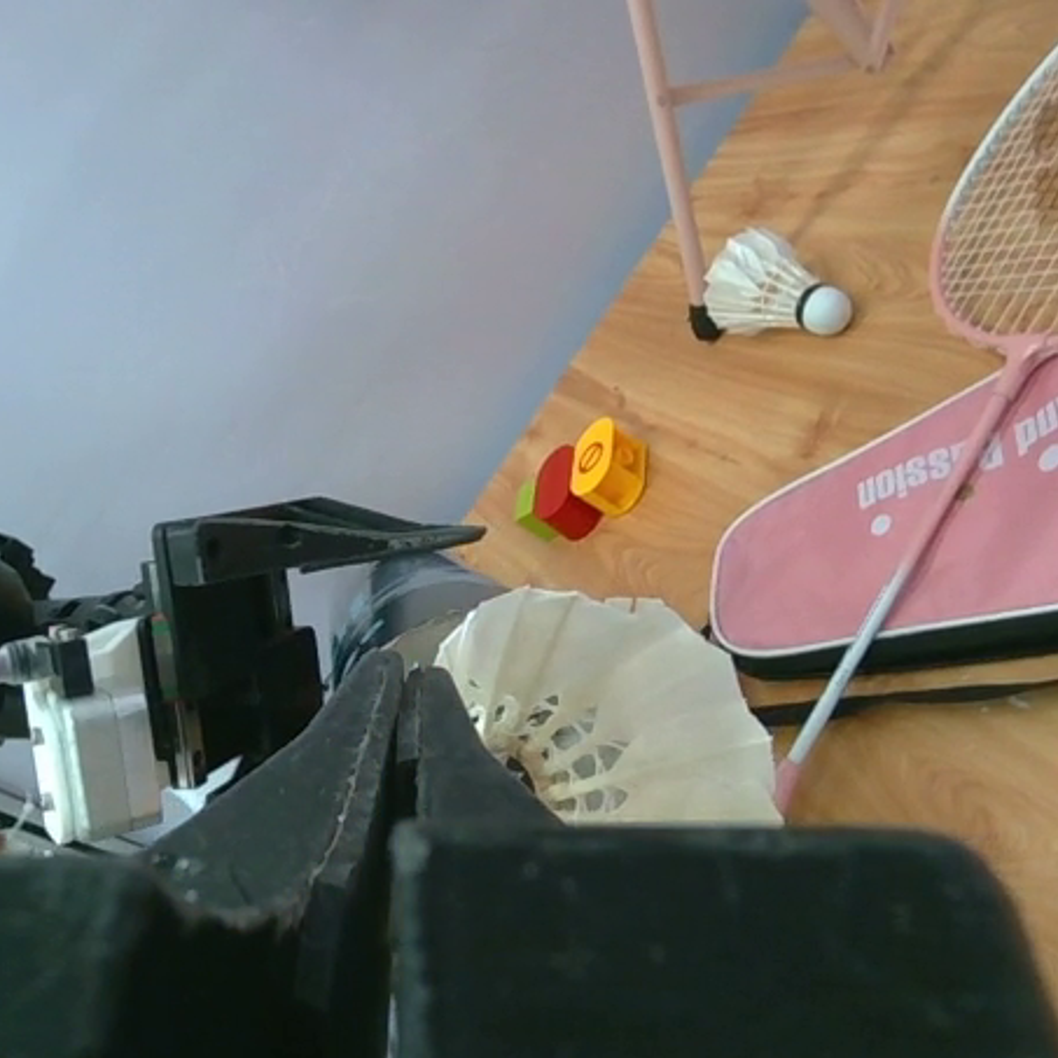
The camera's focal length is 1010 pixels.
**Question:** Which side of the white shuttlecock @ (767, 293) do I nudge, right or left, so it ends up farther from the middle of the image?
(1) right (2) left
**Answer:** (2) left

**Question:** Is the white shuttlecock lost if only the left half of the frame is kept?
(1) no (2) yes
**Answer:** (2) yes

